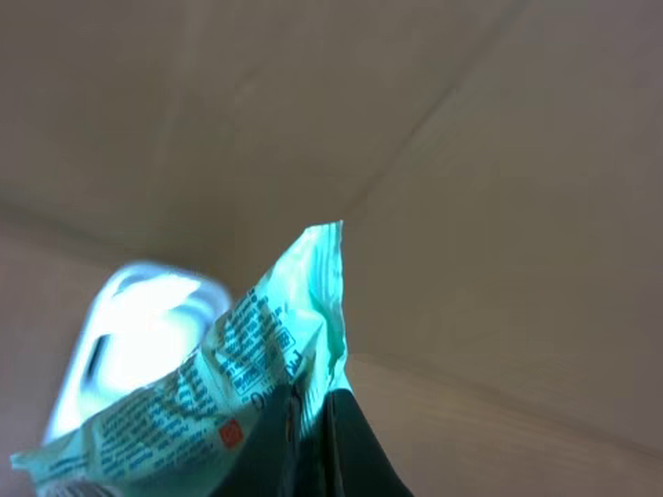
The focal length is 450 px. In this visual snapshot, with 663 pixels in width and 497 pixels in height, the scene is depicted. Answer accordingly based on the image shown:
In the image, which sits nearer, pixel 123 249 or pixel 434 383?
pixel 123 249

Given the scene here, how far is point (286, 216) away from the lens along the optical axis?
328 mm

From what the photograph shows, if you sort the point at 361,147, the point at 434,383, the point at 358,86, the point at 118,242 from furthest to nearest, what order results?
the point at 434,383 > the point at 118,242 > the point at 361,147 > the point at 358,86

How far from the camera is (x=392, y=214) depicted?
314mm

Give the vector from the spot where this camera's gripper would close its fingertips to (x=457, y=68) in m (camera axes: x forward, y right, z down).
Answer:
(0.135, 0.067, -0.127)

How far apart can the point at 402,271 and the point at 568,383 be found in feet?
0.772

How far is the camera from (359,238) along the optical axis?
33.6 cm

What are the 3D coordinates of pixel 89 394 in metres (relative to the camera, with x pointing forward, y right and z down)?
(0.277, -0.153, 0.092)

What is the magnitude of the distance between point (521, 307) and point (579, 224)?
0.098m

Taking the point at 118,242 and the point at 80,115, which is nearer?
the point at 80,115

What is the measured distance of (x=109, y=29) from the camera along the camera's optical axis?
23.7 centimetres

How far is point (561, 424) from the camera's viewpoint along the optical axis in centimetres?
52.1

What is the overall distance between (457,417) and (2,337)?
41.8 centimetres

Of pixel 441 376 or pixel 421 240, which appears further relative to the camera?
pixel 441 376

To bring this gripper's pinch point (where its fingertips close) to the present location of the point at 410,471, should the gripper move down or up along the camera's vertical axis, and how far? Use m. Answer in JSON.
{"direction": "down", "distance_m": 0.170}

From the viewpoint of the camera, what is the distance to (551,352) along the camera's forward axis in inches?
16.42

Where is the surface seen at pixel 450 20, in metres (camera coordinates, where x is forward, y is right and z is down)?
(0.212, 0.057, -0.108)

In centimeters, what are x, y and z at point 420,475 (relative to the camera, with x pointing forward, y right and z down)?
(41.4, 8.2, 20.9)

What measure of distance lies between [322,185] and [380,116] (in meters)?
0.066

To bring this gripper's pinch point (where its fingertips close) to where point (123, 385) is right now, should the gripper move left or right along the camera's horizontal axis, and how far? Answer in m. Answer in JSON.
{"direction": "left", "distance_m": 0.131}

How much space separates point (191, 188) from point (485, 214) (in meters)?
0.206

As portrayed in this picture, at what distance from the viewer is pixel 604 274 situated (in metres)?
0.330

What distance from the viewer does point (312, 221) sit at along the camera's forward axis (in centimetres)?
33.0

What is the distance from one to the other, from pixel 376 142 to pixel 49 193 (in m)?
0.263

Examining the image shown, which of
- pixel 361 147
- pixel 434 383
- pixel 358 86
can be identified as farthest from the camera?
pixel 434 383

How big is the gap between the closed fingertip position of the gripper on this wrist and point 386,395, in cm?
37.1

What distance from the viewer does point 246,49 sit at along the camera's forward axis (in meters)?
0.235
